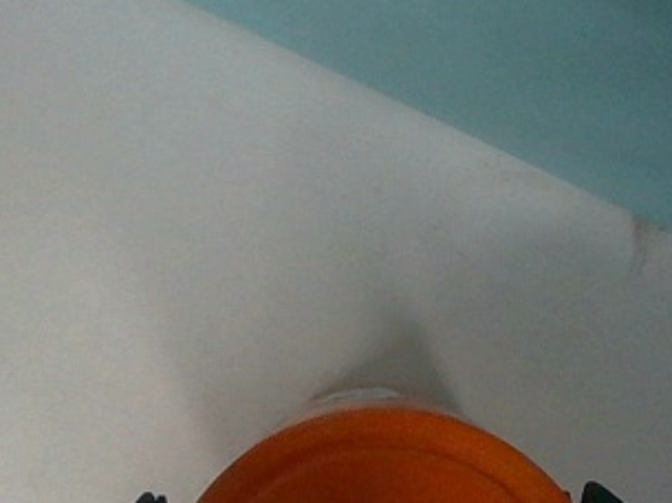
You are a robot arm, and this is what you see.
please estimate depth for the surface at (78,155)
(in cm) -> Looks like 17.2 cm.
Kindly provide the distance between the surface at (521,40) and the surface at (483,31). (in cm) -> Around 0.6 cm, point to point.
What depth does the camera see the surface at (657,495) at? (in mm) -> About 163 mm.
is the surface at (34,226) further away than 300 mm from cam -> No.
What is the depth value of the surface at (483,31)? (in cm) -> 10.9 cm from the camera.
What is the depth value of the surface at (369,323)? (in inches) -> I'd estimate 6.6 in.
